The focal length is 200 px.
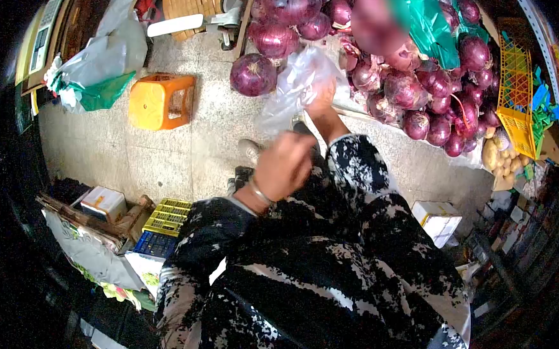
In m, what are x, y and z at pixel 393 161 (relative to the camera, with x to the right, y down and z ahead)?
(0.834, -0.098, 1.277)

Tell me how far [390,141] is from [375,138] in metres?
0.13

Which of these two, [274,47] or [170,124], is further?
[170,124]

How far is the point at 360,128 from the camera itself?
1158mm

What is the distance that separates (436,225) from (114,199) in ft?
9.57

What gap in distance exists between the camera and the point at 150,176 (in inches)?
51.08

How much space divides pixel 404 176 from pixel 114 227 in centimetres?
225.5

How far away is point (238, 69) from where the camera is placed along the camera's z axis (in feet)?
1.15

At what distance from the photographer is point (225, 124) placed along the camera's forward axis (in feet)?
3.73

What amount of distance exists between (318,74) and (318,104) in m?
0.06

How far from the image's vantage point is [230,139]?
3.843 ft

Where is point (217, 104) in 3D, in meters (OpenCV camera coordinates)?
(-0.369, -0.412, 1.077)

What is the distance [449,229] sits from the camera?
129.4 centimetres

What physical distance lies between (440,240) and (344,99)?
1.87 metres

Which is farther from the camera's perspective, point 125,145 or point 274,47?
point 125,145

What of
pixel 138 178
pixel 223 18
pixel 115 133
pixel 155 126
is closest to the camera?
pixel 223 18

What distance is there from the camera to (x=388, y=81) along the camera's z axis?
33.1 cm

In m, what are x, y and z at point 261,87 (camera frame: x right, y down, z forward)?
(-0.037, -0.174, 0.368)

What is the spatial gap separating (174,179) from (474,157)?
70.20 inches

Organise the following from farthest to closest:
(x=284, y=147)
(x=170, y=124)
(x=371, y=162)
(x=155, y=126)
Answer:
(x=170, y=124)
(x=155, y=126)
(x=371, y=162)
(x=284, y=147)

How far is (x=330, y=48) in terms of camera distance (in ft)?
1.26

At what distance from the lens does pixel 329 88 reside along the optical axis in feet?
1.24
